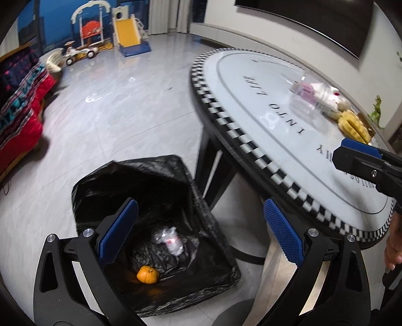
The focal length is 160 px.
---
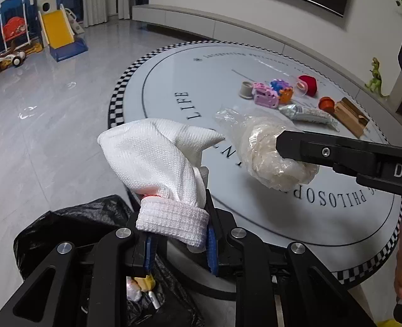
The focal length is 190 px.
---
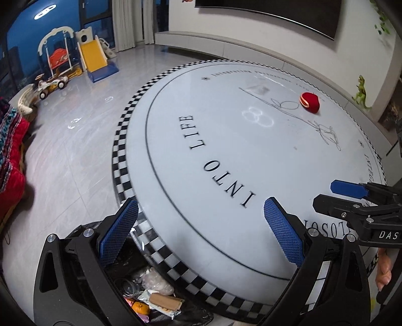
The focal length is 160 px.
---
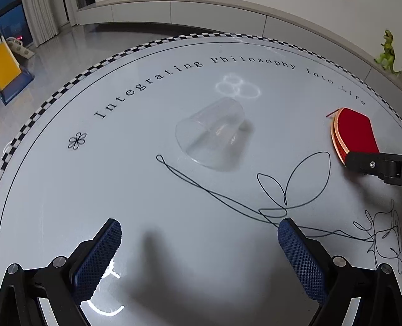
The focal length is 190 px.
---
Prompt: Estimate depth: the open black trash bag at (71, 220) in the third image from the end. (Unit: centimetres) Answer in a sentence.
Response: Relative to the camera, the open black trash bag at (71, 220) in the third image from the end sits at a depth of 32.9 cm.

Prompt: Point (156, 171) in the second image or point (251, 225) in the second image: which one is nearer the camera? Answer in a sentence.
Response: For point (156, 171) in the second image versus point (251, 225) in the second image, closer to the camera is point (156, 171) in the second image.

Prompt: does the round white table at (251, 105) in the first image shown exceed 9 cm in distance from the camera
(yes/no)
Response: Yes.

